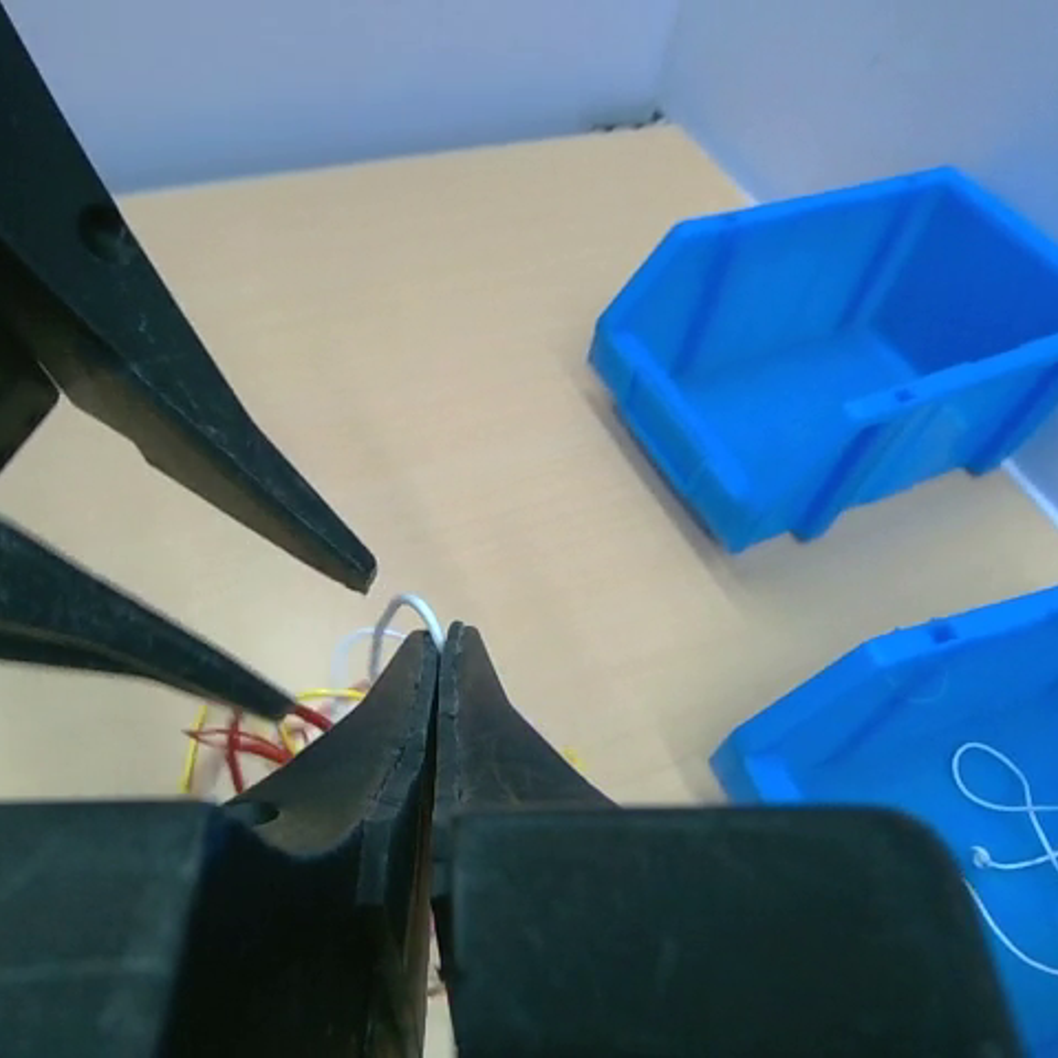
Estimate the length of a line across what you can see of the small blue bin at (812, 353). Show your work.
Actual span ≈ 17.1 cm
Edges: (814, 196), (923, 480)
Apparent span = sqrt((923 - 814)^2 + (480 - 196)^2) = 304 px
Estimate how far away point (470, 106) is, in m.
0.717
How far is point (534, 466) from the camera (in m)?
0.494
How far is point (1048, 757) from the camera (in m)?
0.407
